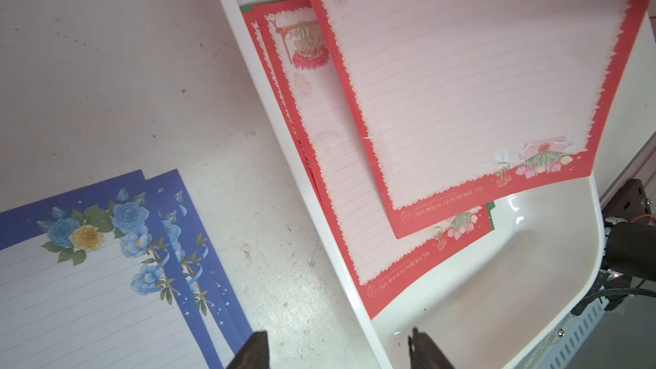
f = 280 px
Prompt: Left/right offset of the stationery paper located at x=481, y=42 with respect to the end effector?
Response: 9.5 centimetres right.

Prompt: If the end effector travels 20 centimetres straight along where it's pointed, does it stop short of the stationery paper located at x=481, y=42?
Response: No.

